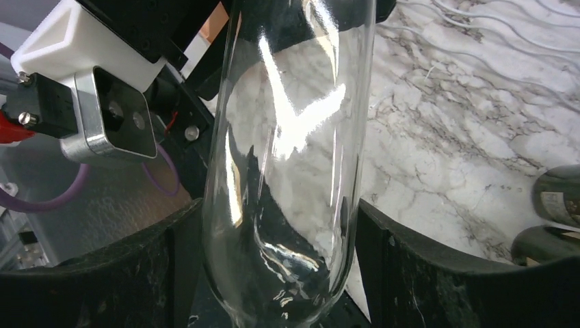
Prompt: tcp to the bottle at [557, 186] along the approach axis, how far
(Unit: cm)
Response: 10.8 cm along the approach axis.

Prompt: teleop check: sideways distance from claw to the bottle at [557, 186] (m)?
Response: Estimate: 0.298 m right.

